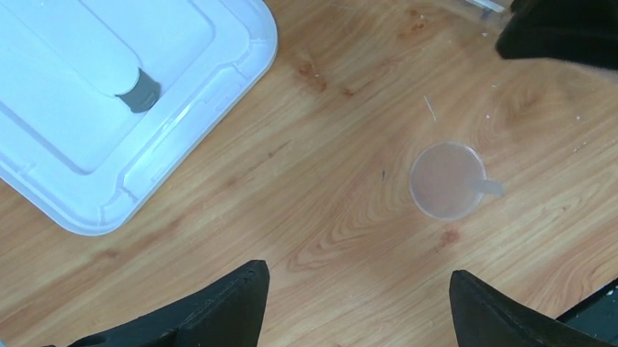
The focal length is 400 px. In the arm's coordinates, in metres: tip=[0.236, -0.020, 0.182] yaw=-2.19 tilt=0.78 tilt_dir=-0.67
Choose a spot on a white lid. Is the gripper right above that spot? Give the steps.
White lid: at (61, 55)
Where the gripper would land: (348, 226)
Offset right in the picture ~ -0.210 m
Offset up in the picture ~ 0.123 m
Picture right, in the arm's axes = (cos(yaw), sin(yaw)) = (cos(-2.19), sin(-2.19)) = (-0.580, -0.814)
Picture up, in the arm's axes = (-sin(yaw), cos(yaw)) = (0.814, -0.580)
Move = offset right * picture right + offset up * picture up = -0.210 * (-0.580, -0.814) + 0.123 * (0.814, -0.580) = (0.222, 0.100) m
Target = tip + move = (0.236, -0.020) + (0.222, 0.100) = (0.458, 0.080) m
Length of the move = sqrt(0.222**2 + 0.100**2) = 0.243 m
Lined up (within 0.02 m)? 0.243 >= 0.02, so no
